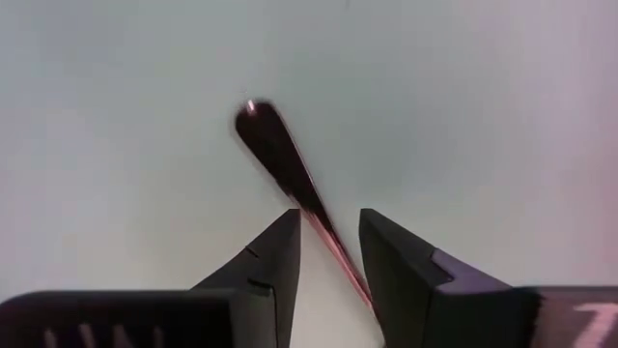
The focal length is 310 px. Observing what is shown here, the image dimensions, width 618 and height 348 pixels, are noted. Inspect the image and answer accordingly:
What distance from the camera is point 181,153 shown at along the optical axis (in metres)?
0.128

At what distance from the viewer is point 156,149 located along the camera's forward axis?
5.02 inches

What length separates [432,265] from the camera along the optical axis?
0.066 m

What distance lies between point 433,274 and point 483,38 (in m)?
0.094

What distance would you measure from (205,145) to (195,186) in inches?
0.69

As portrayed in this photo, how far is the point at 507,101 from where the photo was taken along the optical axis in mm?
118

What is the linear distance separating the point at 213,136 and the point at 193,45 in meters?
0.034

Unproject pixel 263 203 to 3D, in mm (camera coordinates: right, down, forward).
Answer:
(-18, 12, 131)

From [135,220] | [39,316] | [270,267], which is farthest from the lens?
[135,220]

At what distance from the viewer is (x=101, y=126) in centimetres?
12.6

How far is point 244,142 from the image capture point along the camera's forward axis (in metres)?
0.126

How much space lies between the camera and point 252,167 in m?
0.128

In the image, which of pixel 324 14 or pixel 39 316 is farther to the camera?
pixel 324 14

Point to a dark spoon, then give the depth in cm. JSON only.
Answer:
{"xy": [281, 159], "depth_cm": 12.7}

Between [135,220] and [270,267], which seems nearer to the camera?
[270,267]

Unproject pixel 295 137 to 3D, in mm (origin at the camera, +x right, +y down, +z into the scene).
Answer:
(-4, -14, 124)

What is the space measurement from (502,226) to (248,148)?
4.29 inches

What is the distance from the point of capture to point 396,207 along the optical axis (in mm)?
129
